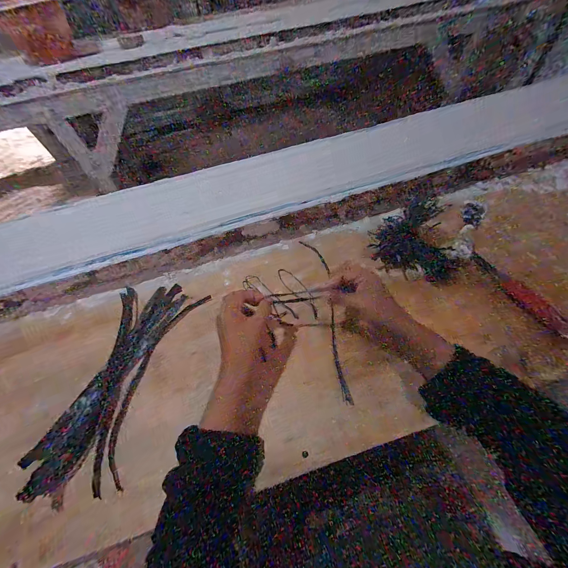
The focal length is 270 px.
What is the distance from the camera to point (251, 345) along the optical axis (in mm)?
433

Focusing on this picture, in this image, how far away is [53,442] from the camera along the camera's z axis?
36.1 cm

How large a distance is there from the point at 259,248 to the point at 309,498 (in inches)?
15.34

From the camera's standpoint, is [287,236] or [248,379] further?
[287,236]

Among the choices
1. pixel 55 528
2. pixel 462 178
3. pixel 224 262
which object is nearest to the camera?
pixel 55 528

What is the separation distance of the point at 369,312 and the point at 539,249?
0.220m

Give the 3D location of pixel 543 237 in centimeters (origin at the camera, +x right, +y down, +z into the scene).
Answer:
(30.1, -5.4, 31.8)

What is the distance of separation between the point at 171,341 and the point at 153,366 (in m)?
0.044

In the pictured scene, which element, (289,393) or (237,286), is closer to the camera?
(289,393)

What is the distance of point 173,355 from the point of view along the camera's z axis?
16.90 inches

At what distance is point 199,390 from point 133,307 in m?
0.191

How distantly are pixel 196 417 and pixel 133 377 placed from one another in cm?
12.9

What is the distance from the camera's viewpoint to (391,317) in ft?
1.398

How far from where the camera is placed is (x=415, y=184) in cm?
46.9

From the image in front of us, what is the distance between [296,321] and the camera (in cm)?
45.1

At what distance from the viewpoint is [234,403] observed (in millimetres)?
377

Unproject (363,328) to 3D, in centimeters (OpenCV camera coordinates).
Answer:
(12.6, 7.0, 43.3)

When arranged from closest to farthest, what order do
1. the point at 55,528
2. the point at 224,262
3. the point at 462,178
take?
the point at 55,528
the point at 462,178
the point at 224,262

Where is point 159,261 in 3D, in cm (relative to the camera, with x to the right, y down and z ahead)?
(-23.0, -4.2, 50.4)

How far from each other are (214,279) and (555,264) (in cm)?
47.4

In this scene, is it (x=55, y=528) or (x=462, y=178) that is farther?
(x=462, y=178)

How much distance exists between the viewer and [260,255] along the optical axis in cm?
52.5

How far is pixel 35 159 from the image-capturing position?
2.090 m
